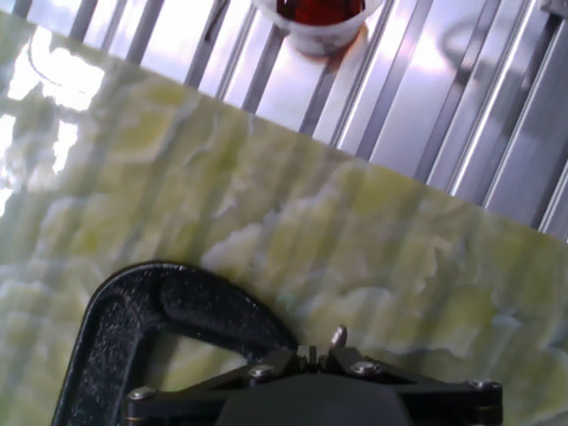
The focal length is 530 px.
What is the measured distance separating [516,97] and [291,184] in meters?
0.153

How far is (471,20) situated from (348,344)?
22.2 cm

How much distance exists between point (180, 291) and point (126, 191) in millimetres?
75

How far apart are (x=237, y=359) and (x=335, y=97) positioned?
0.182 meters

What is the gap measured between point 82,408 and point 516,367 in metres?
0.280

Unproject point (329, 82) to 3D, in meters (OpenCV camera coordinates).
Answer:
(0.029, -0.084, 0.341)

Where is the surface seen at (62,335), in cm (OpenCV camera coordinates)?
(-14.5, 8.0, 36.5)

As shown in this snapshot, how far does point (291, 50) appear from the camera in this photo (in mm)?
341

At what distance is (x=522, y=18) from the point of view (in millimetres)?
327

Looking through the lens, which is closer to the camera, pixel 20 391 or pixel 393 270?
pixel 393 270

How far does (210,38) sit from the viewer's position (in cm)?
34.6

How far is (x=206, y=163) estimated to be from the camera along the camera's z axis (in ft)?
1.147

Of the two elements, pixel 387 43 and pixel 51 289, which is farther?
pixel 51 289

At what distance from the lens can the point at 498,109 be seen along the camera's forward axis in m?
0.331

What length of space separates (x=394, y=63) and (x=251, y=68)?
9.2 cm

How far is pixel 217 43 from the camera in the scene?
0.346 metres

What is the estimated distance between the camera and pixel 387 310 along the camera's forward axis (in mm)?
344

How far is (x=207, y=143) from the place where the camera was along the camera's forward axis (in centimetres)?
34.9

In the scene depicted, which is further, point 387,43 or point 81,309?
point 81,309

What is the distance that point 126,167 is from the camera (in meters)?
0.355

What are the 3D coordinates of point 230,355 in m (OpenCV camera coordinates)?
(-0.035, 0.093, 0.356)
